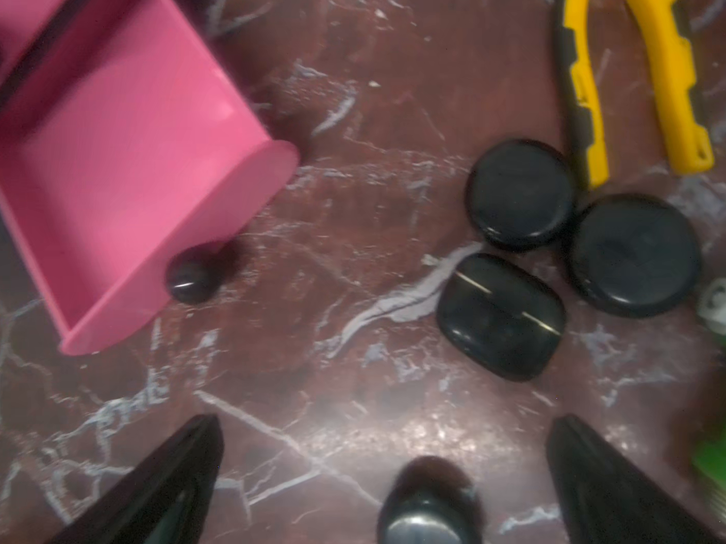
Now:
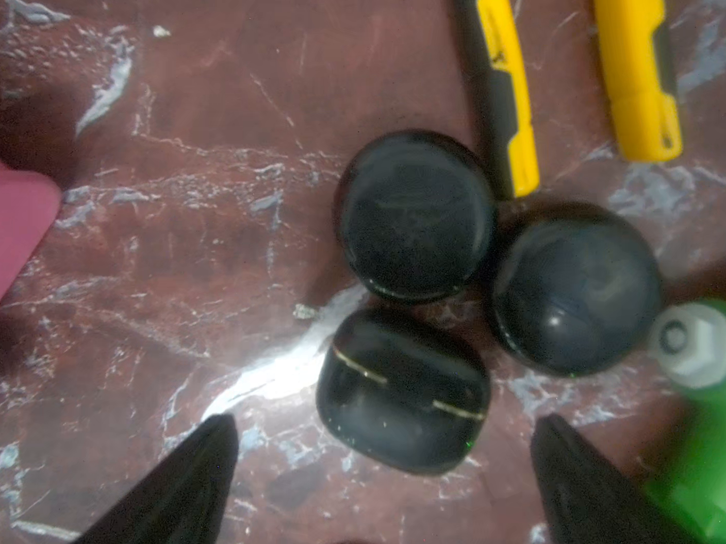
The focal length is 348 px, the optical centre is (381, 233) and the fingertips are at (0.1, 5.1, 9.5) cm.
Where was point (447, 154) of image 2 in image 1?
[544, 152]
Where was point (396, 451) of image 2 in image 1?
[491, 349]
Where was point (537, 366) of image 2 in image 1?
[604, 305]
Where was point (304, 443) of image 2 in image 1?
[413, 361]
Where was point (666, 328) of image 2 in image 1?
[713, 293]
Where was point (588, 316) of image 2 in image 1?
[641, 266]
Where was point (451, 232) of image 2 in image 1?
[543, 199]
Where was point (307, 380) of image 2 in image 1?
[424, 311]
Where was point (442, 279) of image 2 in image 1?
[535, 230]
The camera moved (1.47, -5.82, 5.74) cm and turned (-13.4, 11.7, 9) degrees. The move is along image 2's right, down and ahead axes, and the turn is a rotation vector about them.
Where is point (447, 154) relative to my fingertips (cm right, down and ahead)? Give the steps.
In image 1: (544, 152)
Lens distortion: small
With the camera's turn undone = (544, 152) rotated by (13.4, -11.7, -9) degrees = (454, 48)
Shift in y = 48 - 154 = -106 px
Pixels from centre = 48 - 233 = -185 px
Depth = (focal length * move down - pixels from centre * move ahead) / shift = (348 * (-5.82) - (-185) * 5.74) / (-106) = (-2025.36 - (-1061.9)) / (-106) = -963.46 / (-106) = 9.1 cm
Right of the camera ~ 1.7 cm
Down from the camera ~ -1.9 cm
From the fingertips = (right, down, depth) - fingertips = (1.7, -1.9, 9.1) - (0.1, 5.1, 9.5) = (1.6, -7.0, -0.4) cm
Would the fingertips close on that exact spot? no
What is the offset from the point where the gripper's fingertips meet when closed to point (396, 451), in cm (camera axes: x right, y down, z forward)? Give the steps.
In image 1: (491, 349)
Lens distortion: small
With the camera's turn undone = (491, 349) rotated by (13.4, -11.7, -9) degrees = (423, 249)
Shift in y = 249 - 451 = -202 px
Pixels from centre = 249 - 233 = 16 px
Depth = (focal length * move down - pixels from centre * move ahead) / shift = (348 * (-5.82) - 16 * 5.74) / (-202) = (-2025.36 - 91.84) / (-202) = -2117.2 / (-202) = 10.5 cm
Right of the camera ~ 0.5 cm
Down from the camera ~ 6.1 cm
From the fingertips = (right, down, depth) - fingertips = (0.5, 6.1, 10.5) - (0.1, 5.1, 9.5) = (0.4, 1.0, 1.0) cm
Would the fingertips close on that exact spot? maybe
